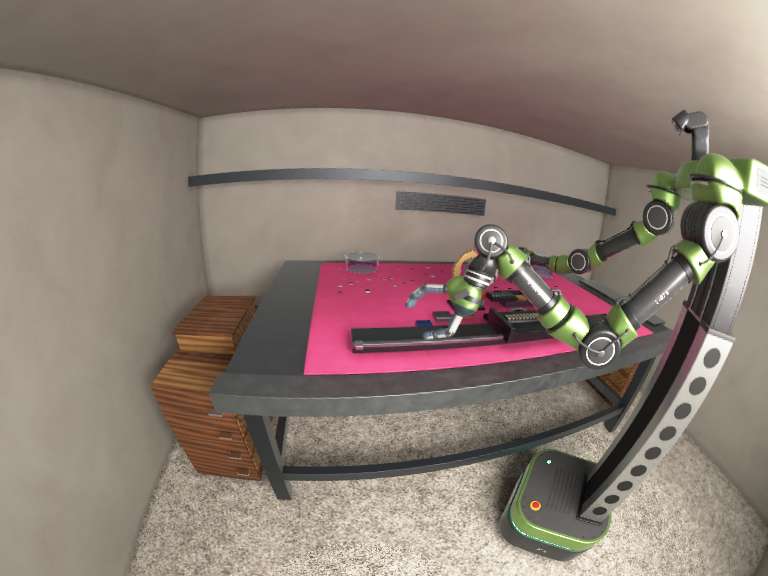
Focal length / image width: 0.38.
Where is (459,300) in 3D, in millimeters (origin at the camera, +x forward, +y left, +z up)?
(601, -160, -27)

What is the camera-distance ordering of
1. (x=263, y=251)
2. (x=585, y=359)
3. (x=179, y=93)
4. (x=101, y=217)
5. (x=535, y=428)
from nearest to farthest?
(x=585, y=359)
(x=101, y=217)
(x=179, y=93)
(x=535, y=428)
(x=263, y=251)

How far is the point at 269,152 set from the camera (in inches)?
67.00

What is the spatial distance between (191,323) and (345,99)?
4.856ft

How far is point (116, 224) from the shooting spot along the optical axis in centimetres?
87.9

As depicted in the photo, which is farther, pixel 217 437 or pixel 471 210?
pixel 471 210

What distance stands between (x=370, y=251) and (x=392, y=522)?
1703mm

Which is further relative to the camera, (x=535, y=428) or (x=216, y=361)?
(x=535, y=428)

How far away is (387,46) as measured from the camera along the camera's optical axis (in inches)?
29.33

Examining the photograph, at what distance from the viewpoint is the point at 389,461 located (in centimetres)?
136.3

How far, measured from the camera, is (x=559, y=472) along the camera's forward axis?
0.975 metres

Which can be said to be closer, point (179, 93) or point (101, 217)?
point (101, 217)

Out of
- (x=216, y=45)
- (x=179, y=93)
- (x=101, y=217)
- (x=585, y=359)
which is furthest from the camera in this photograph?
(x=179, y=93)

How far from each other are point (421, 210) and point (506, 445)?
1594mm

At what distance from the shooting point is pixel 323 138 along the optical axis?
1.727m

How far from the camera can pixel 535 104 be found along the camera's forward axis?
111.4 centimetres

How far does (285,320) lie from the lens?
43.09 inches

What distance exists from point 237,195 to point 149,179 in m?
0.714

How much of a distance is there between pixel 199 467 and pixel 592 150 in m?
3.395

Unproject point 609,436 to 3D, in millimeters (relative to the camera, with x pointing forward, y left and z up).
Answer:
(1370, -1539, -1013)

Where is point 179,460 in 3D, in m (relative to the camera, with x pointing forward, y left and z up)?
(1.123, 1.134, -0.957)

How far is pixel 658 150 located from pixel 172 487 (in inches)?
132.13

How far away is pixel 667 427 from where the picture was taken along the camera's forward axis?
19.71 inches
